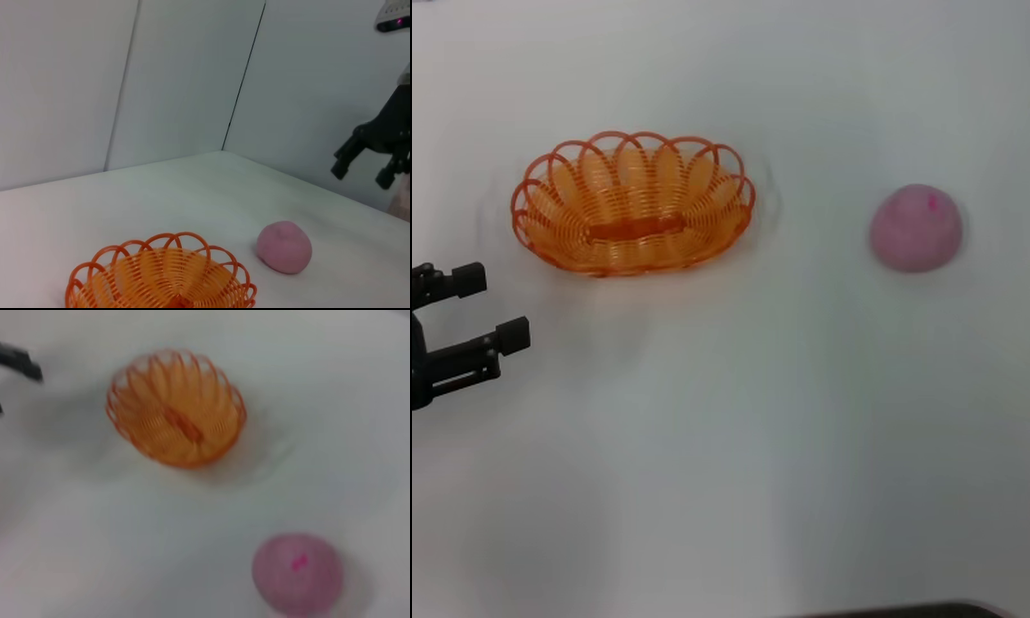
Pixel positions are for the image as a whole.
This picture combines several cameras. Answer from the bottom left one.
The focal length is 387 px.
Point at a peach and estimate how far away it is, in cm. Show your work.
Position in the image: (298, 572)
Edges: (252, 575), (343, 575)
Span in the image = 343 − 252 = 91 px
Physical span ≈ 6.9 cm
Depth = focal length × physical span / span in the image = 387 × 6.9 / 91 = 29.3 cm
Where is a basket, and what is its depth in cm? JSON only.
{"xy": [176, 408], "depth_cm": 45.0}
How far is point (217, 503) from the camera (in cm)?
37.5
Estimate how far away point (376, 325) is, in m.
0.454
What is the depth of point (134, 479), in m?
0.418
